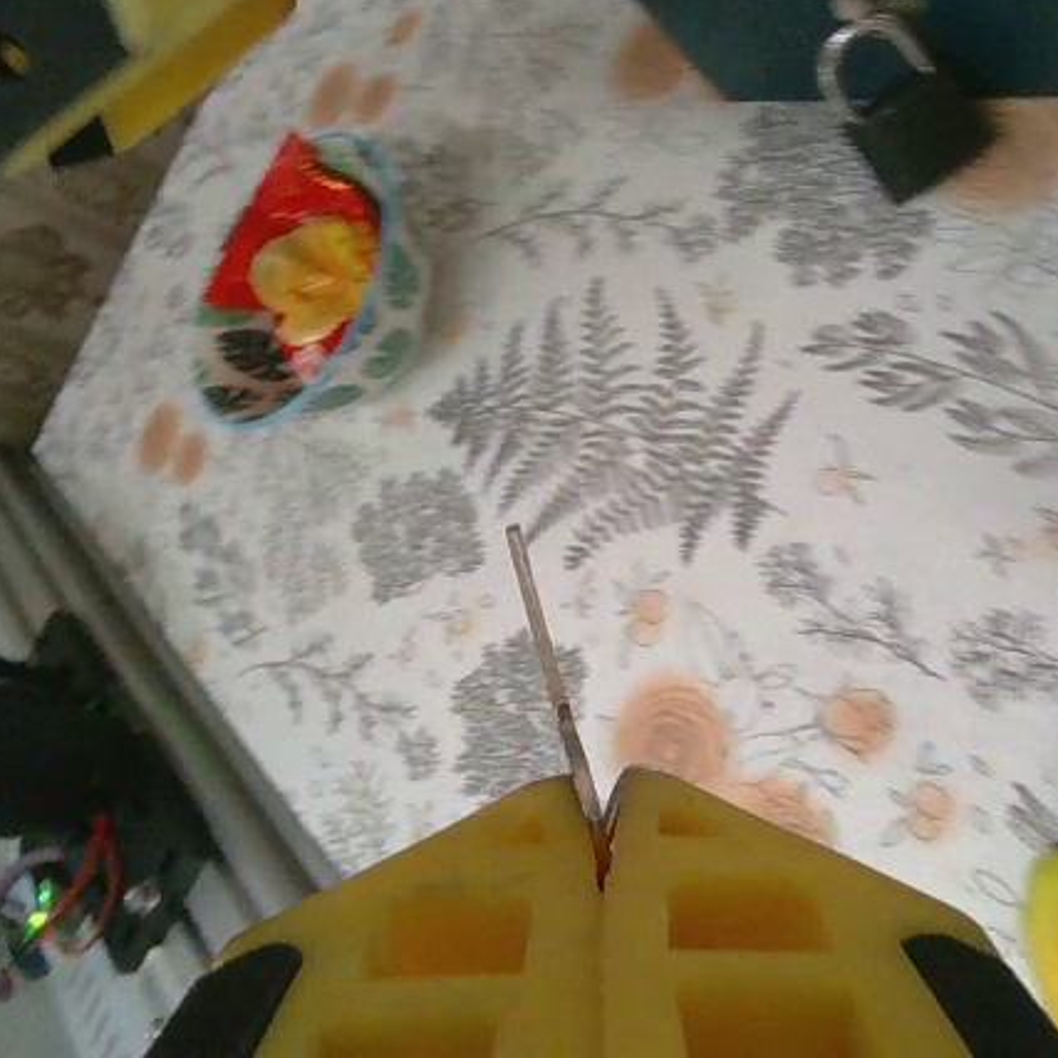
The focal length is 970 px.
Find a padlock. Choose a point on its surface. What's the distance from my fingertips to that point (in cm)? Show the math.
Where the fingertips would meet: at (599, 831), depth ≈ 9.3 cm
Padlock: at (922, 130), depth ≈ 26.2 cm
Ahead = object depth - fingertip depth = 26.2 - 9.3 = 16.9 cm
Right of the fingertips ≈ 9.0 cm
Down from the fingertips ≈ -12.6 cm
Total distance = √(ahead² + right² + down²) = √(16.9² + 9.0² + (-12.6)²) = 22.9 cm
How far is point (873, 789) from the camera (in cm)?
24.2
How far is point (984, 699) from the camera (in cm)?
23.2
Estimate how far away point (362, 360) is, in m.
0.353
